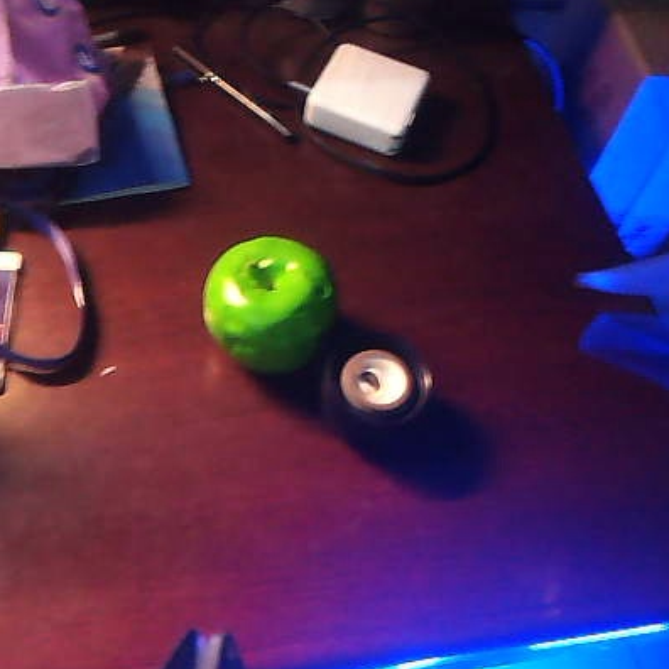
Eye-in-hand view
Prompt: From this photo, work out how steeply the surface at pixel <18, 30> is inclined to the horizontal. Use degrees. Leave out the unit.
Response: 37

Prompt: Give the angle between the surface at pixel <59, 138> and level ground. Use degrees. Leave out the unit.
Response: 84

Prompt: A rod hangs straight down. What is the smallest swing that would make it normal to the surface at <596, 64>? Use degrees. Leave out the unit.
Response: 86

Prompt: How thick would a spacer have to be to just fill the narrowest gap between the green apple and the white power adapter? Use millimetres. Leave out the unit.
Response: 166

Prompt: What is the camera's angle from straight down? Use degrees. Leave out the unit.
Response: 34

